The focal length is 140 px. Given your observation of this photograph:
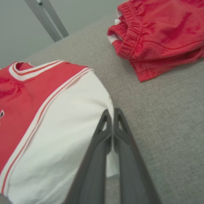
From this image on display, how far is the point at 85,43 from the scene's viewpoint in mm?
289

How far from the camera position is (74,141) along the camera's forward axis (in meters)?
0.120

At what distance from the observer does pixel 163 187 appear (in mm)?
119

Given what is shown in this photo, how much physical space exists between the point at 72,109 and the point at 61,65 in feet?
0.310

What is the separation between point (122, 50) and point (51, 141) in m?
0.123

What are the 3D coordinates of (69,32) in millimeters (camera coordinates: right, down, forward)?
(-151, -323, 650)

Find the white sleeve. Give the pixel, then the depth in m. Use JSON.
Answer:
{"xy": [61, 127], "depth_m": 0.134}

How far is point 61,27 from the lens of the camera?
24.70 inches

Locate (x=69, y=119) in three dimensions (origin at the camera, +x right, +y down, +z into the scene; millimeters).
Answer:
(-31, 16, 134)

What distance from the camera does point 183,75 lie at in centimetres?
16.6

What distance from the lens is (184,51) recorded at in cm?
14.8

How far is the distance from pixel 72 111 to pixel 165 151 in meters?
0.097

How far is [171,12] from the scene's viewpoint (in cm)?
17.0

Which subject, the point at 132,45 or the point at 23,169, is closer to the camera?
the point at 23,169

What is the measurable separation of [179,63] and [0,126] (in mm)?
253

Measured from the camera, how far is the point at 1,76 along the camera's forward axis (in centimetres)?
27.0

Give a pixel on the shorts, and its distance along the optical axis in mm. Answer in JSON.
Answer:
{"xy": [176, 30], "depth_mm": 153}

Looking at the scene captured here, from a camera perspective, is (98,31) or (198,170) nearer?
(198,170)

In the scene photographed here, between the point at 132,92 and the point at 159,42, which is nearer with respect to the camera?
the point at 159,42
